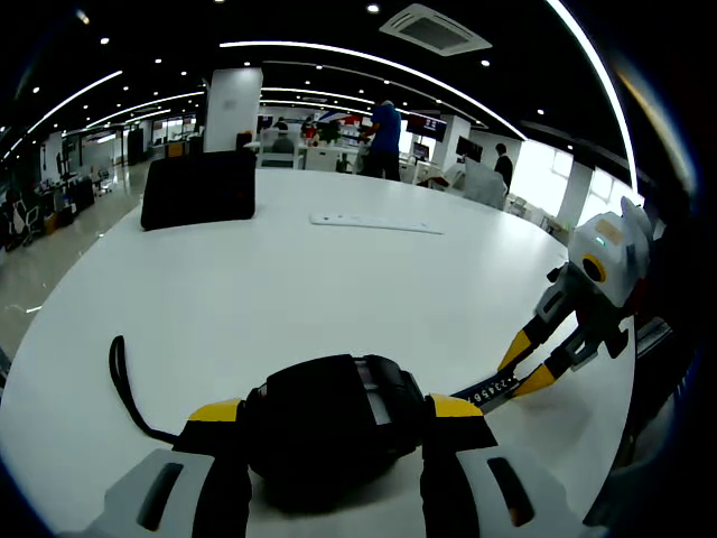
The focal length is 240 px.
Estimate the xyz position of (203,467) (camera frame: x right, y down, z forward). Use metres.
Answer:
(-0.044, 0.056, 0.047)

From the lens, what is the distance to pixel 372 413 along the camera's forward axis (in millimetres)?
71

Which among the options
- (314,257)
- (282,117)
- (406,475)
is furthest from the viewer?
(282,117)

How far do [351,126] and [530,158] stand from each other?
4.456m

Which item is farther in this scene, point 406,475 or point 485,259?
point 485,259

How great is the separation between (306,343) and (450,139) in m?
6.779

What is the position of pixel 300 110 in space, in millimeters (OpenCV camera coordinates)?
(-1278, -4828, 5218)

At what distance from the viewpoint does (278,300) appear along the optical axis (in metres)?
0.235

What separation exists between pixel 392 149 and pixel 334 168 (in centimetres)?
85.4

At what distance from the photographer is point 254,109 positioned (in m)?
3.864

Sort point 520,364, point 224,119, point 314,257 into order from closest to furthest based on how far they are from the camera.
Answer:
point 520,364 → point 314,257 → point 224,119

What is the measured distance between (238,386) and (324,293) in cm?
13.6

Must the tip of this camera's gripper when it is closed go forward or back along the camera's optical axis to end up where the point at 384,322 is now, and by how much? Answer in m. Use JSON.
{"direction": "forward", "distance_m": 0.119}

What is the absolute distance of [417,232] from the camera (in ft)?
1.534

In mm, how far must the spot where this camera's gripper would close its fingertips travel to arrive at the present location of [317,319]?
114

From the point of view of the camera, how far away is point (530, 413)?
0.501ft

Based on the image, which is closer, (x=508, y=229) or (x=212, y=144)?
(x=508, y=229)

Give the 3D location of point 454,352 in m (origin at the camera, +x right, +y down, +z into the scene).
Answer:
(0.105, 0.066, 0.212)

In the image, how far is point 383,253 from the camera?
0.357 meters

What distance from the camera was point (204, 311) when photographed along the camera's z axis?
20.3cm

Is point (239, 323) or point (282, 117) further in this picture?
point (282, 117)

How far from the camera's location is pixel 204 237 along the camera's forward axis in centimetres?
32.0

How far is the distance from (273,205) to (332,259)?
242mm

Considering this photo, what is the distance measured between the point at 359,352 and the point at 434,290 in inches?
5.91

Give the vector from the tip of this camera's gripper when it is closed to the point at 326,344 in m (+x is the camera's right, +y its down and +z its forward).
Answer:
(-0.021, -0.008, 0.084)

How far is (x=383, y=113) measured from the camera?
7.603 feet

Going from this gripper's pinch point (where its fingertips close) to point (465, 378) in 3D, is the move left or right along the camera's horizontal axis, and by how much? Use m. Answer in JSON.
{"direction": "right", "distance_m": 0.104}
